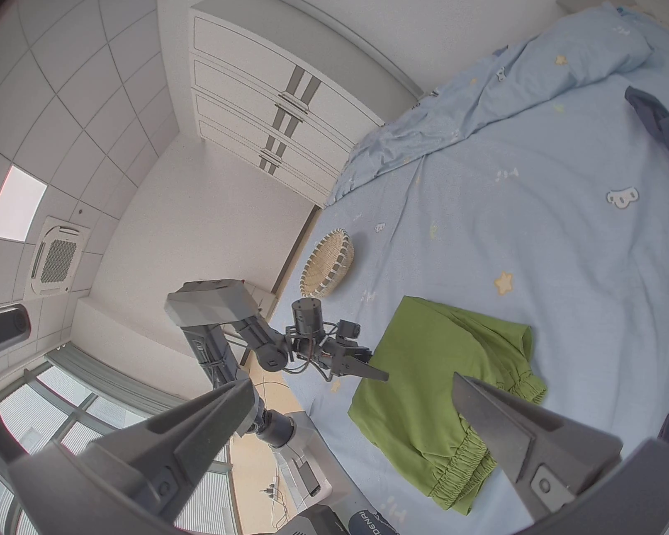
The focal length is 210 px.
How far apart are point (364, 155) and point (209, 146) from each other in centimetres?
349.4

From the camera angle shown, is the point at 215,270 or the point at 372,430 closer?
the point at 372,430

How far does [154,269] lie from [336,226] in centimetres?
340.4

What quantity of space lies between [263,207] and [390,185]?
10.468ft

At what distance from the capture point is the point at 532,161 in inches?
11.46

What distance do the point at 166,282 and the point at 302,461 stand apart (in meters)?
3.68

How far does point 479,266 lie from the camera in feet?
1.05

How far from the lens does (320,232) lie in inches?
49.42

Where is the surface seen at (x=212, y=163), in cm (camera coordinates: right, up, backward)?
(-207.4, 176.6, -318.8)

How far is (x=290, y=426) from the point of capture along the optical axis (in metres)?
0.45

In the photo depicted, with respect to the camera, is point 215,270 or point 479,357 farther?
point 215,270

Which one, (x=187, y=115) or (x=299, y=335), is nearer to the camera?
(x=299, y=335)

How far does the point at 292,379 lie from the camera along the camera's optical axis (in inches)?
27.24

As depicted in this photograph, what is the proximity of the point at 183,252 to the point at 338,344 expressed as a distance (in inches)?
144.49

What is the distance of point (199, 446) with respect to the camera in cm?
4.3

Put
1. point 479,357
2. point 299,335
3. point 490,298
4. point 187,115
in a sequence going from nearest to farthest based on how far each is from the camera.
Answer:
point 479,357
point 490,298
point 299,335
point 187,115

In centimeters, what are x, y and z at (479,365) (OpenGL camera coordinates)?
(19.1, -12.9, -23.2)

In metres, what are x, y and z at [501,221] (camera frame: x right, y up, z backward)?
(0.296, 0.086, -0.315)

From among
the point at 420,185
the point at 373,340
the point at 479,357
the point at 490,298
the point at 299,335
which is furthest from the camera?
the point at 420,185

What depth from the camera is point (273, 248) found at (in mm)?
3622

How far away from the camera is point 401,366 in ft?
1.07

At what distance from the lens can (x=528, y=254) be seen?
0.822ft

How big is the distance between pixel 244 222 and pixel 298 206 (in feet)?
3.24
